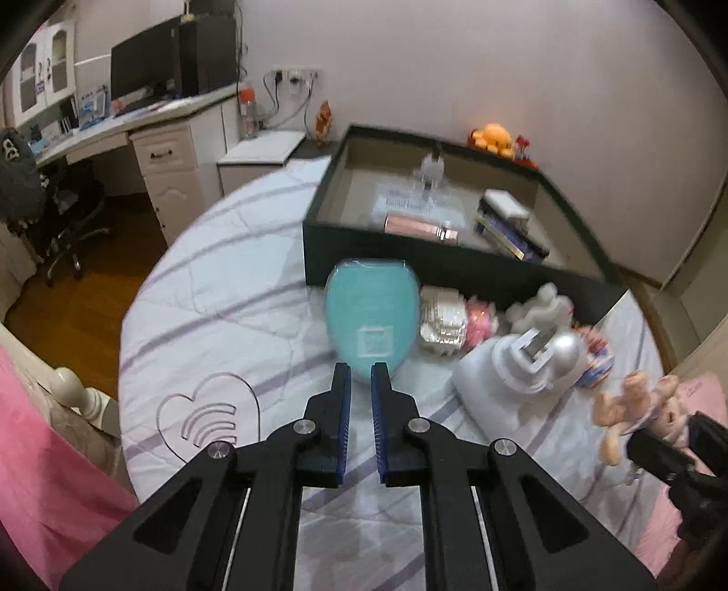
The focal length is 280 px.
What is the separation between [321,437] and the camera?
7.7 centimetres

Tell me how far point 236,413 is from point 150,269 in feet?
4.502

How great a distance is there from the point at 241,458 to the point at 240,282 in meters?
0.146

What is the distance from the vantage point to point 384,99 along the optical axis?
1058 millimetres

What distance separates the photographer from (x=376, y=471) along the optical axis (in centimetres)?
12.2

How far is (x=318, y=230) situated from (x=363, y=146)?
0.221 meters

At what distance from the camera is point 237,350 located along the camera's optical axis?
0.513 feet

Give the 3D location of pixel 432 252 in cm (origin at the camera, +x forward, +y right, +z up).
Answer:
(16.8, 4.7, 2.9)

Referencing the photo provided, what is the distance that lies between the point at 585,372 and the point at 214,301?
0.274 m

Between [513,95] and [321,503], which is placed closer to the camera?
[321,503]

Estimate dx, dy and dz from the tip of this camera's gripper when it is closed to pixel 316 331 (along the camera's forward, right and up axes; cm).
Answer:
(4.3, -2.5, 1.5)

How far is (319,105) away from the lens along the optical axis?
109.6 centimetres

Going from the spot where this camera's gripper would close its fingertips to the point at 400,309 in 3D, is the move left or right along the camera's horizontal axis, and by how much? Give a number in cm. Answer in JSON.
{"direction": "right", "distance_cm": 2.4}

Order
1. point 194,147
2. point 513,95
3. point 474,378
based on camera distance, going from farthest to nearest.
point 513,95 → point 194,147 → point 474,378

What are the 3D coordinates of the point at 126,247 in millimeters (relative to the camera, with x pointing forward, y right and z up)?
(1177, -1319, 297)

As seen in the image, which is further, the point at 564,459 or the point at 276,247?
the point at 276,247

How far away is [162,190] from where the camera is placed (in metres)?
0.878

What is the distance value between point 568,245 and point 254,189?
0.367m

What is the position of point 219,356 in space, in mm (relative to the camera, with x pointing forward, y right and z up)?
(152, -83, -34)

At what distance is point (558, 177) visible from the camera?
3.963 ft

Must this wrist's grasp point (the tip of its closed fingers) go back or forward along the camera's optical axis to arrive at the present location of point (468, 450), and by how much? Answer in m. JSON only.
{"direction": "back", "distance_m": 0.061}

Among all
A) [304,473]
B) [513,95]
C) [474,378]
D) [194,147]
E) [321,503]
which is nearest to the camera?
[304,473]

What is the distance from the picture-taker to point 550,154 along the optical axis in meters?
1.120

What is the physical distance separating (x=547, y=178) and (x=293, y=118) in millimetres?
1255

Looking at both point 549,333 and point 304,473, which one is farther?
point 549,333

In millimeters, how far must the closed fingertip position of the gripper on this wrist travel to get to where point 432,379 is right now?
56

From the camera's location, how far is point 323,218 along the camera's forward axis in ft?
0.677
